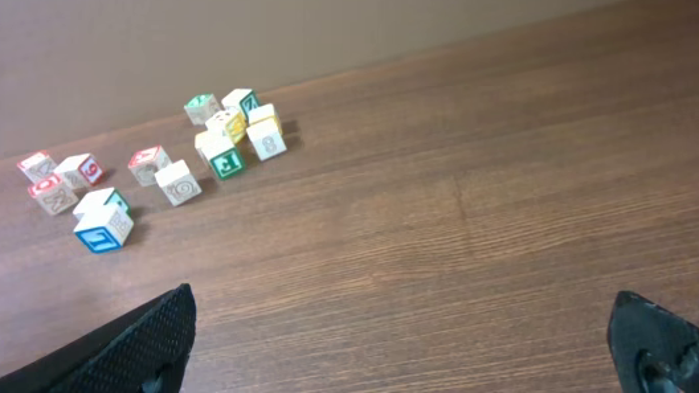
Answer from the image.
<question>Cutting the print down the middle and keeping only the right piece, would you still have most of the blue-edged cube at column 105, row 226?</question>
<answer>no</answer>
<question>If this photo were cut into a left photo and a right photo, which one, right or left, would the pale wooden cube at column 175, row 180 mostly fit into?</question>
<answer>left</answer>
